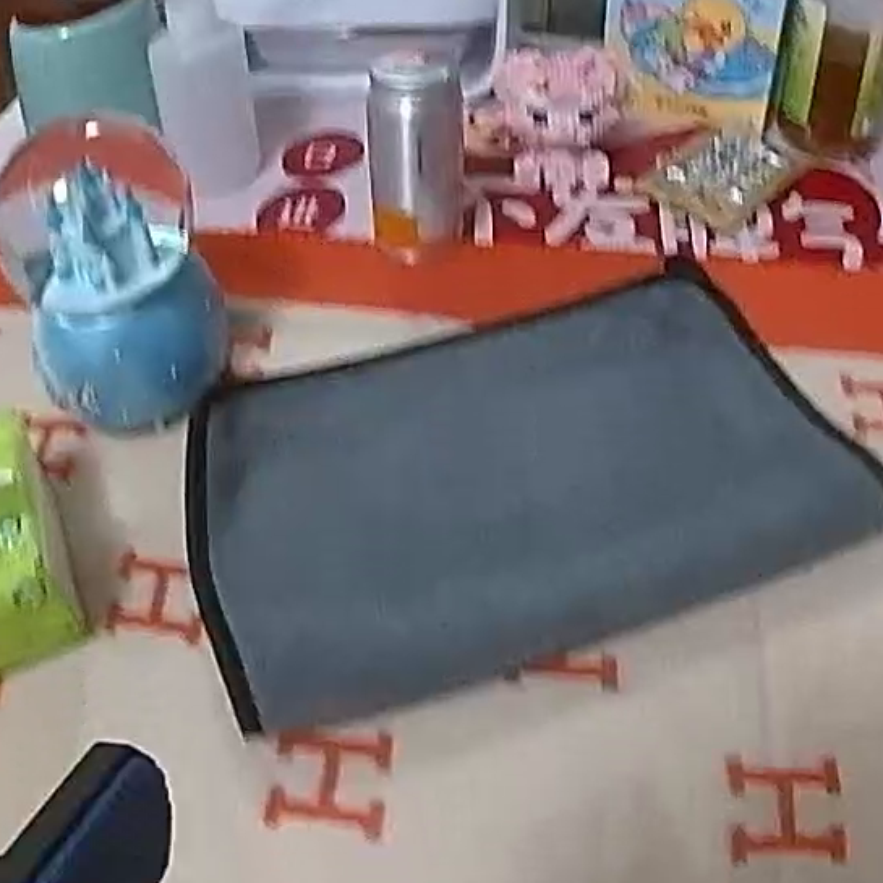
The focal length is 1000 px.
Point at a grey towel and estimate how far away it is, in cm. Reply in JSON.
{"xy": [405, 525], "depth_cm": 42.0}
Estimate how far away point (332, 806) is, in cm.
35.0
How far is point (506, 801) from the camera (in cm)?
35.6
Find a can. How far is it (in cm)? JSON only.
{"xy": [415, 102], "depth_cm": 49.0}
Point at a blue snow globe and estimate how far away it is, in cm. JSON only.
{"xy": [91, 219], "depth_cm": 40.4}
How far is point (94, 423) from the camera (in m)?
0.447
